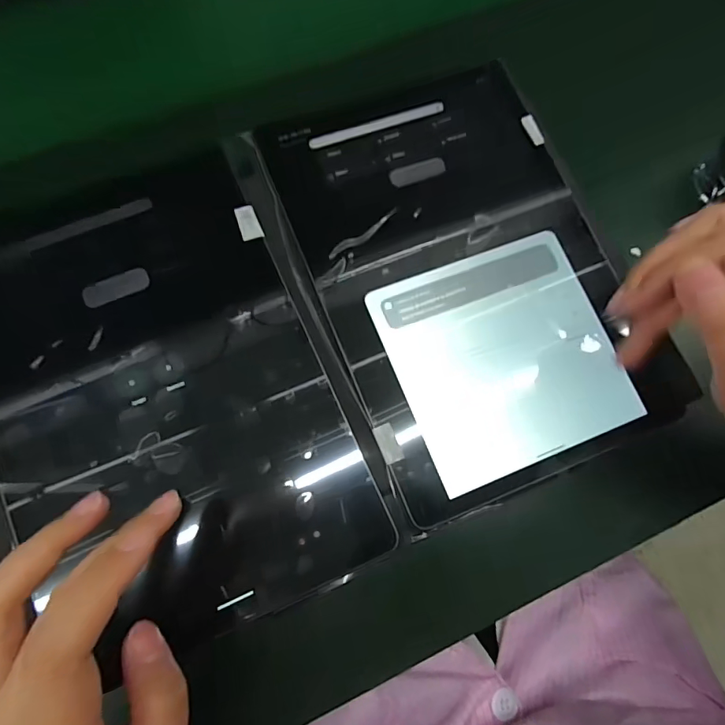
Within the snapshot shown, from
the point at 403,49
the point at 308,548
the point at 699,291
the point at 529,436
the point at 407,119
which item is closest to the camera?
the point at 699,291

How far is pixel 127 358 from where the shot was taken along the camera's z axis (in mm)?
412

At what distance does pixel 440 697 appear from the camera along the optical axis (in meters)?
0.285

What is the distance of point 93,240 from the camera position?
40.1 centimetres

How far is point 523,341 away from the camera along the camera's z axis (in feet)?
0.832

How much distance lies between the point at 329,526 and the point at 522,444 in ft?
0.366

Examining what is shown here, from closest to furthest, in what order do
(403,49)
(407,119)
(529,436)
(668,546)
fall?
1. (529,436)
2. (407,119)
3. (403,49)
4. (668,546)

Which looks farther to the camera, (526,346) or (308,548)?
(526,346)

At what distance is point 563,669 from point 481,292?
0.274 m

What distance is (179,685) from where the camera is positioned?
159mm

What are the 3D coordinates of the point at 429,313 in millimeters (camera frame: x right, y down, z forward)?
(39, -25, 257)

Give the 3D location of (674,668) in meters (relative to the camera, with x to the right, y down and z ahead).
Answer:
(0.235, 0.230, 0.301)

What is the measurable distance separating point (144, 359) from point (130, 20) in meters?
0.689

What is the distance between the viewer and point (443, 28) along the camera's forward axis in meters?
0.455

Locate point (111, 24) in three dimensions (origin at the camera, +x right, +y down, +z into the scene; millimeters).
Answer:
(-387, -519, 809)

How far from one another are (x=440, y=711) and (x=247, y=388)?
1.096 ft

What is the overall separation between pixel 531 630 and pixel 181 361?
385 mm

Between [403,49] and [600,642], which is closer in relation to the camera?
[600,642]

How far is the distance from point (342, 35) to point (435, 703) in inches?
42.81

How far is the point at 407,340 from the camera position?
25.2cm

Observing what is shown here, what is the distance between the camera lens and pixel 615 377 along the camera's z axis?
24.6 cm

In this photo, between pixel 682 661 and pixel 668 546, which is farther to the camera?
pixel 668 546

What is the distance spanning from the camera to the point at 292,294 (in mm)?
261
